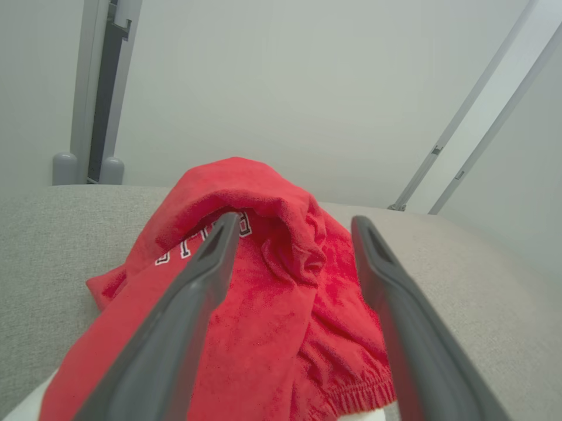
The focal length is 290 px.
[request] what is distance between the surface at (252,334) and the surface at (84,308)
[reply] ~13.8 cm.
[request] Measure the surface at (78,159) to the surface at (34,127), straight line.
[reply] ~8.7 cm.
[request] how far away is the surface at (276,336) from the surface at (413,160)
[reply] ~114.7 cm.
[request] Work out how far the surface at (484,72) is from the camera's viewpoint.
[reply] ~98.7 cm.
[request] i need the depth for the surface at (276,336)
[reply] ~13.6 cm.
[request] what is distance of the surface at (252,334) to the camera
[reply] ~13.6 cm.
